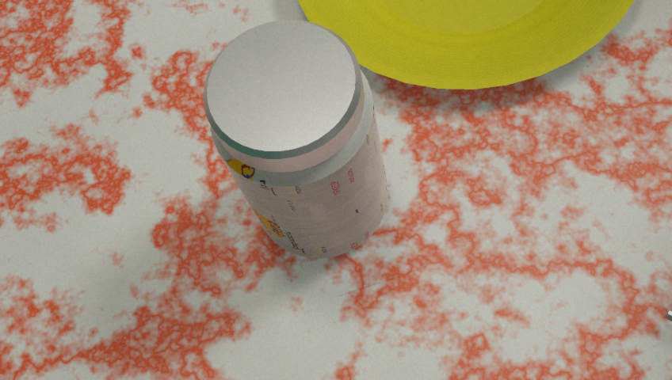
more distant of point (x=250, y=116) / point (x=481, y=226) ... Point (x=481, y=226)
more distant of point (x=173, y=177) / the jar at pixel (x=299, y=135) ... Point (x=173, y=177)
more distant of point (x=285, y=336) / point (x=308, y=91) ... Point (x=285, y=336)
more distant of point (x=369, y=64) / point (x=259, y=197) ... Point (x=369, y=64)
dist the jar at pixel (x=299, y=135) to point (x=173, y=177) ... 14 cm
